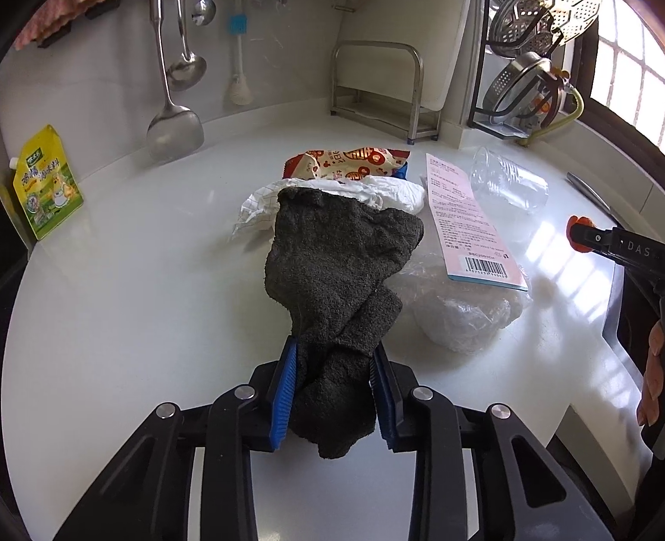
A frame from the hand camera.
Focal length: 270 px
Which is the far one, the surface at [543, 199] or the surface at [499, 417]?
The surface at [543, 199].

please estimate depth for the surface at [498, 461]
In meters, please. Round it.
~0.04 metres.

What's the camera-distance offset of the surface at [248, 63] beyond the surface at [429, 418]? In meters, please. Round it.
~0.28 metres.

